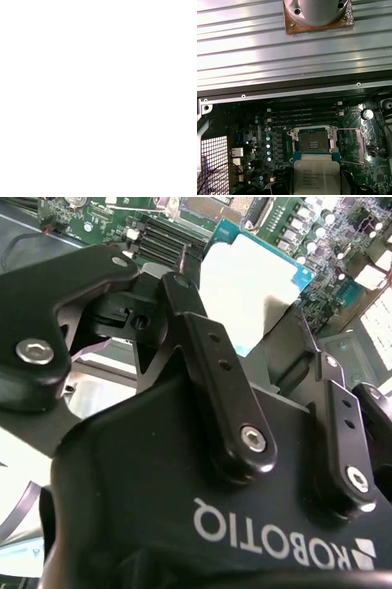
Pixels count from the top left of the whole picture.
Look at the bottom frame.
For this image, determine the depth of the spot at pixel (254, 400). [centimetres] Approx. 7.1 centimetres
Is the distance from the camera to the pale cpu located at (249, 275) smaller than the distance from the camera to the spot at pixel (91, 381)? Yes
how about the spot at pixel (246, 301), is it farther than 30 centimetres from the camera No
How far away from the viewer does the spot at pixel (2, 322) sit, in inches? Approx. 2.6 inches
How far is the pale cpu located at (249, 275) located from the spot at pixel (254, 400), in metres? Approx. 0.088 metres
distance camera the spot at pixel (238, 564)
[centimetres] Approx. 4.8 centimetres
